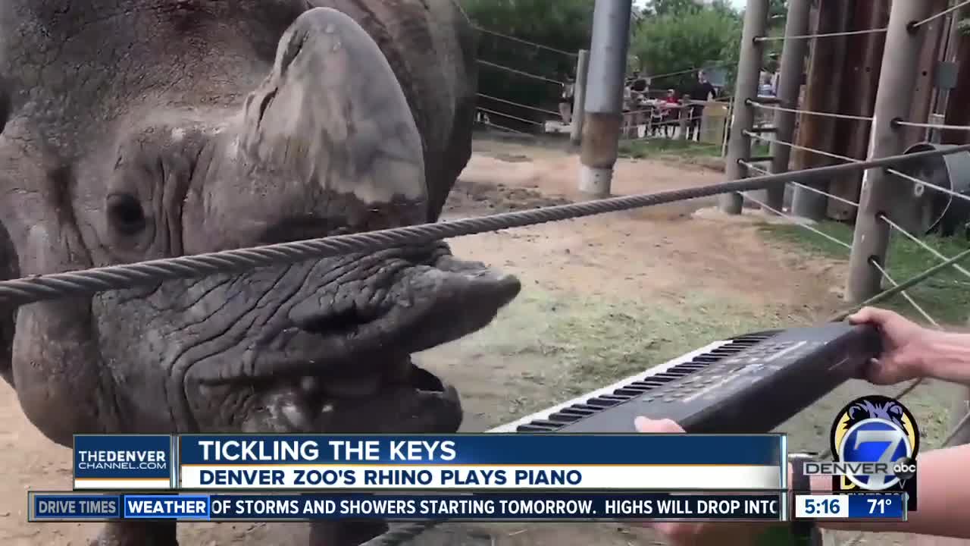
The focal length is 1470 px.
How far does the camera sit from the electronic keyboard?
2.17 m
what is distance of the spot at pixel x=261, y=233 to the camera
2.04 m
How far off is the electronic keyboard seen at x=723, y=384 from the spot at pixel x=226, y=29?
0.94 m
